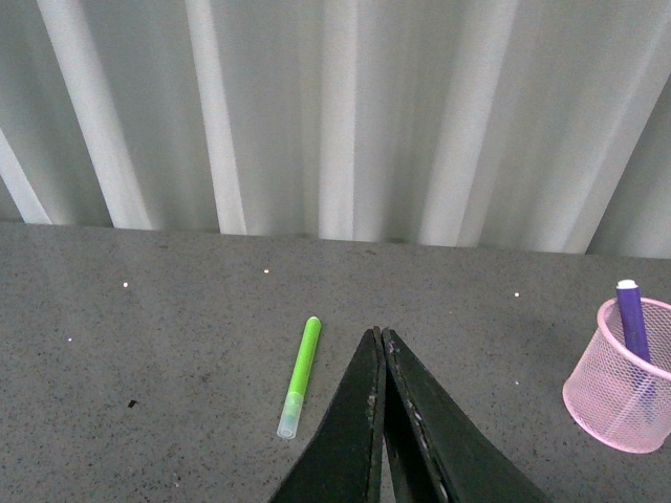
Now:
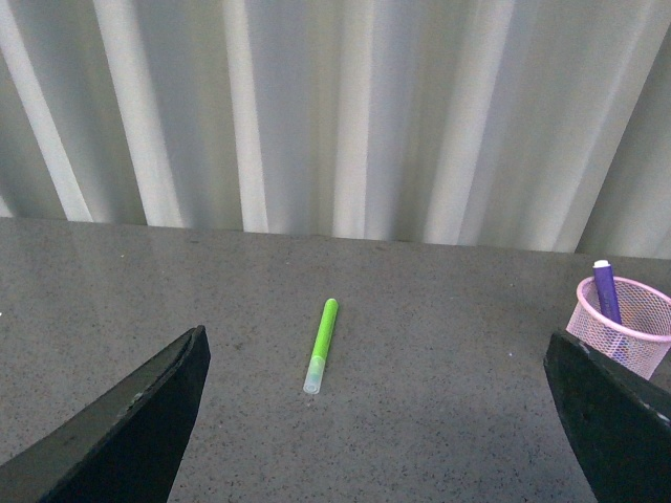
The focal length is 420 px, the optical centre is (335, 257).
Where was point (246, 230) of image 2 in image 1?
[223, 231]
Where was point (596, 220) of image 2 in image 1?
[610, 217]
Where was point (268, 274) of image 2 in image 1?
[244, 285]
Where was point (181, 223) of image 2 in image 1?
[150, 224]
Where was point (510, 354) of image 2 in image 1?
[516, 382]
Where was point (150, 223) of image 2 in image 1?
[115, 225]
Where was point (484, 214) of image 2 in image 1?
[487, 212]
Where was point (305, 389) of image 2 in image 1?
[279, 433]
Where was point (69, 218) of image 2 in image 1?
[25, 219]
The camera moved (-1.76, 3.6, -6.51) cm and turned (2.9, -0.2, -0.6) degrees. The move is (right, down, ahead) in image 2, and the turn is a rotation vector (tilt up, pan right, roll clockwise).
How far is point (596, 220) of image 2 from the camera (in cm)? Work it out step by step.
Same point in image 1: (610, 217)
Lens distortion: small
With the camera's turn undone = (610, 217) rotated by (-2.9, 0.2, 0.6) degrees = (611, 241)
Shift in y = 241 - 220 = 21 px
Pixels from centre = 241 - 257 = -16 px
Depth = (focal length * move down - pixels from centre * move ahead) / shift = (420 * 3.6 - (-16) * (-6.51)) / 21 = (1512 - 104.16) / 21 = 1407.84 / 21 = 67.0 cm
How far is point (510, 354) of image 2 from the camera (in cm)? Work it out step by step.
Same point in image 1: (516, 382)
Lens distortion: small
With the camera's turn undone = (516, 382) rotated by (-2.9, 0.2, 0.6) degrees = (519, 408)
Shift in y = 408 - 354 = 54 px
Pixels from centre = 408 - 257 = 151 px
Depth = (focal length * move down - pixels from centre * move ahead) / shift = (420 * 3.6 - 151 * (-6.51)) / 54 = (1512 - (-983.01)) / 54 = 2495.01 / 54 = 46.2 cm
